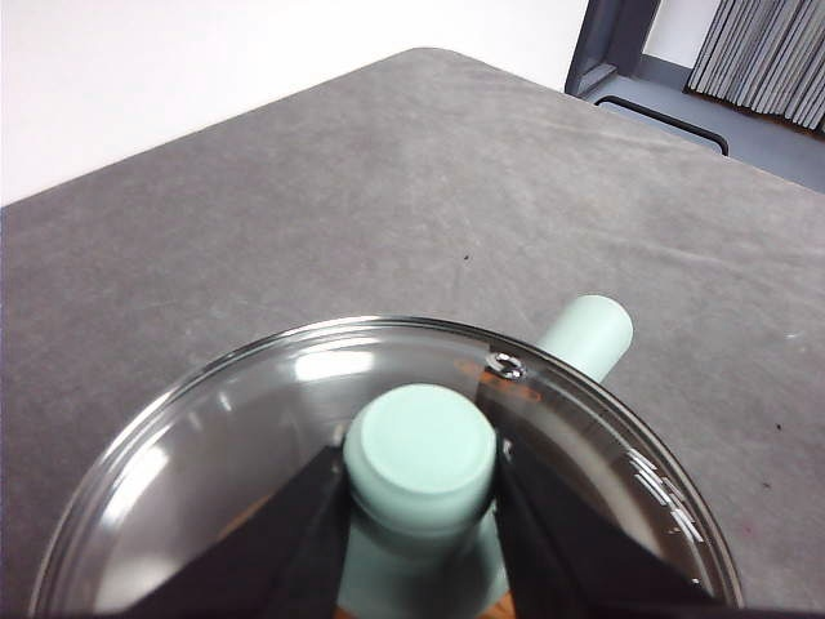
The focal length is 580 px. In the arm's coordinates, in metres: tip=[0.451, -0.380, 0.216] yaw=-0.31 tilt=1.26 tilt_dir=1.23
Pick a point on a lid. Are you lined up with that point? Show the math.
Lid: at (259, 427)
Where the gripper would land, going straight down: (427, 450)
Error right in the image ~ -0.045 m
Error up in the image ~ 0.036 m
Image right, in the arm's axes = (cos(yaw), sin(yaw)) = (cos(-0.31), sin(-0.31)) = (0.952, -0.305)
Image up, in the arm's axes = (-sin(yaw), cos(yaw)) = (0.305, 0.952)
Move = error right * image right + error up * image up = -0.045 * (0.952, -0.305) + 0.036 * (0.305, 0.952) = (-0.032, 0.048) m
New position = tip + move = (0.451, -0.380) + (-0.032, 0.048) = (0.419, -0.332) m
Distance to move = sqrt((-0.032)**2 + 0.048**2) = 0.058 m
Lined up (within 0.02 m)? 0.058 >= 0.02, so no
